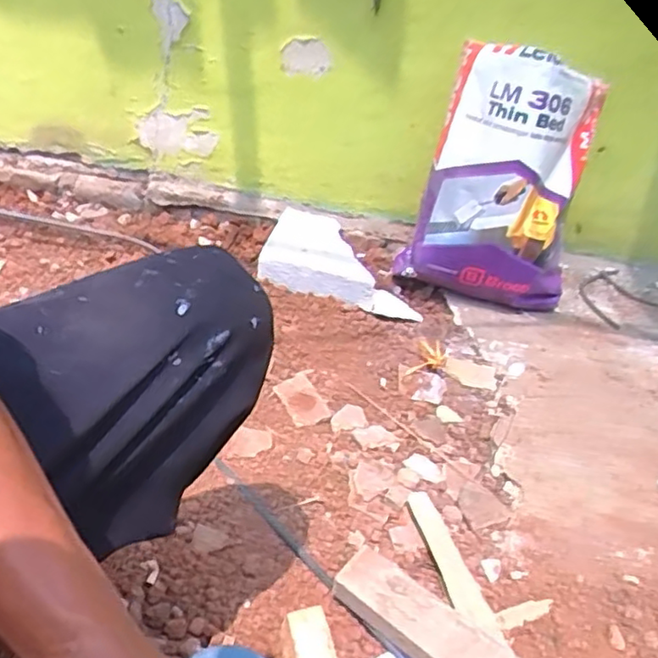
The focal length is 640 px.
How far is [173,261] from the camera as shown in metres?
0.43

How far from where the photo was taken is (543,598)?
73.7 centimetres

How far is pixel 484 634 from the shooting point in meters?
0.63

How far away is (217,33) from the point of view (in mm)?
1294

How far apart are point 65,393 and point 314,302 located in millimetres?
876

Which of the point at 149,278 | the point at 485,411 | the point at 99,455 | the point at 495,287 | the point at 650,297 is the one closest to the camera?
the point at 99,455

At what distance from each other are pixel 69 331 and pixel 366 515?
529 millimetres

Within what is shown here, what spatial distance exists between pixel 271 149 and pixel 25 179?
586 mm

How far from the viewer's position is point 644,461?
0.95 metres

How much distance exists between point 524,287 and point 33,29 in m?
1.15

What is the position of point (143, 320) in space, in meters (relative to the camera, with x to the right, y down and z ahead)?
(-0.119, -0.006, 0.409)

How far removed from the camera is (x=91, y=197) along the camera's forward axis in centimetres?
150.9

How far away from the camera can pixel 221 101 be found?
1.40 meters

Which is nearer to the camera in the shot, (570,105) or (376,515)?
(376,515)

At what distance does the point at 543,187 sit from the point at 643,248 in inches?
16.71

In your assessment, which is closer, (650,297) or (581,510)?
(581,510)

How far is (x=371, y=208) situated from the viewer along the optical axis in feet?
4.76

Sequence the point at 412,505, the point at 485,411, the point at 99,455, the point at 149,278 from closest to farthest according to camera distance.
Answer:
the point at 99,455 < the point at 149,278 < the point at 412,505 < the point at 485,411

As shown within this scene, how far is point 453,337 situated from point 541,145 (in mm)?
364

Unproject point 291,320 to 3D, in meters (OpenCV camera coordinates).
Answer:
(-0.070, -0.017, 1.189)

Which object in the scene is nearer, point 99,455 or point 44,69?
point 99,455

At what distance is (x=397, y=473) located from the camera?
883 mm

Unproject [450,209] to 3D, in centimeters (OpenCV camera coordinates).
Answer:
(22.2, -21.7, 116.4)
